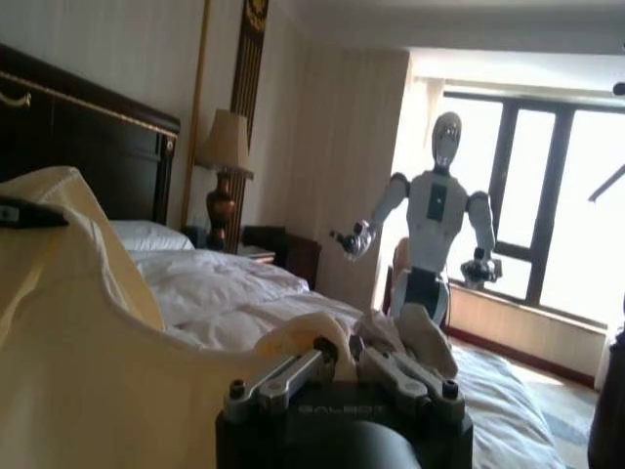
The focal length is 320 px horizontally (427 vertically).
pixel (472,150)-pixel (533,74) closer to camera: pixel (533,74)
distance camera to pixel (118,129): 5.7 ft
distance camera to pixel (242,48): 8.5 ft
